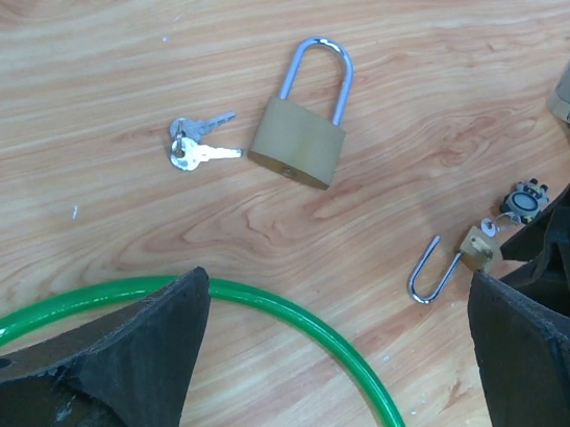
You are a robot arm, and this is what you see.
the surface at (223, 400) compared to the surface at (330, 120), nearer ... The surface at (223, 400)
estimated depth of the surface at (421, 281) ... 31.5 centimeters
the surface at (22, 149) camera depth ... 26.1 centimeters
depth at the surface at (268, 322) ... 27.4 centimeters
